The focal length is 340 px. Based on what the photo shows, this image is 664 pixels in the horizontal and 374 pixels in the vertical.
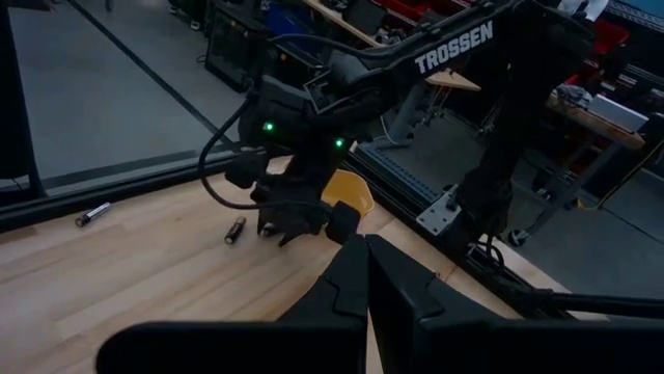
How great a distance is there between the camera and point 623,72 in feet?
10.077

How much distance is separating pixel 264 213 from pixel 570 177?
3559 mm

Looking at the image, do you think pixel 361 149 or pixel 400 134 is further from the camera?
pixel 400 134

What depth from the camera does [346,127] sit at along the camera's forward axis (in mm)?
368

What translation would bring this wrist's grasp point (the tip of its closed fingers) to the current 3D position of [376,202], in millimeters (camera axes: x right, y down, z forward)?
(75, 5, 573)

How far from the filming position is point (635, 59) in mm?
3096

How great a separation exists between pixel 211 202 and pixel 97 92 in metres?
2.140

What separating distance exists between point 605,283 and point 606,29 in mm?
2430

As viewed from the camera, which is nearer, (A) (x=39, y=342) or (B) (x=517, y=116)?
(A) (x=39, y=342)

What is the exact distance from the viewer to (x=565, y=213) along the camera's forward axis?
3247 millimetres

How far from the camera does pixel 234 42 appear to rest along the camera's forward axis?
2.642 meters

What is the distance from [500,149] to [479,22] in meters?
0.213

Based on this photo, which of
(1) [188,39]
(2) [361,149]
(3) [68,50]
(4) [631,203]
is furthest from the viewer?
(4) [631,203]

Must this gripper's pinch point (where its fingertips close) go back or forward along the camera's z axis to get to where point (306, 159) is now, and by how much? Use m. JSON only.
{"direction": "forward", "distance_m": 0.288}

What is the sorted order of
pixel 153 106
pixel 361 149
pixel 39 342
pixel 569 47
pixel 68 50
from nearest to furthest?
pixel 39 342
pixel 569 47
pixel 361 149
pixel 153 106
pixel 68 50

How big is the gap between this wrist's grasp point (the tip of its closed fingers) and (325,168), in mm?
299

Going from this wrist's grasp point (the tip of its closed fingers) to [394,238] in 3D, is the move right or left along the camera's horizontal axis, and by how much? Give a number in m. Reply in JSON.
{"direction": "right", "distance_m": 0.099}

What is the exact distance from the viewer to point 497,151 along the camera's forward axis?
50.8 cm

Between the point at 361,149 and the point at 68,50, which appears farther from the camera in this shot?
the point at 68,50

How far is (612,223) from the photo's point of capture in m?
3.453

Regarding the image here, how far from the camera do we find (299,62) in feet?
7.650

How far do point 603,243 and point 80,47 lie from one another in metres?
4.604

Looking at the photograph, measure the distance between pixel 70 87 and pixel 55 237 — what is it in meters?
2.203

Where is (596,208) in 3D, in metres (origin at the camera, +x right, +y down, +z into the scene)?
(2.778, 0.194, 3.523)

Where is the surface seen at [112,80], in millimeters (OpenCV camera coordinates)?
(-1506, -744, 2261)

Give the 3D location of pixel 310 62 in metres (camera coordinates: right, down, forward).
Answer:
(-0.164, -0.889, 2.346)

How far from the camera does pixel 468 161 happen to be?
10.792 feet
